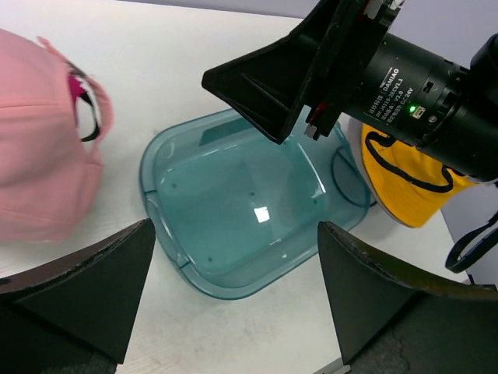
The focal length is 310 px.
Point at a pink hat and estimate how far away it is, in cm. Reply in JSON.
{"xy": [49, 174], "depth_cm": 24.5}
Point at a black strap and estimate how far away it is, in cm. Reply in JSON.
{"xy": [433, 187], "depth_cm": 43.6}
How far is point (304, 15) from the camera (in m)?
0.72
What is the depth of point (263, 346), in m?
0.47
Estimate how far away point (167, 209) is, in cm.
46.6
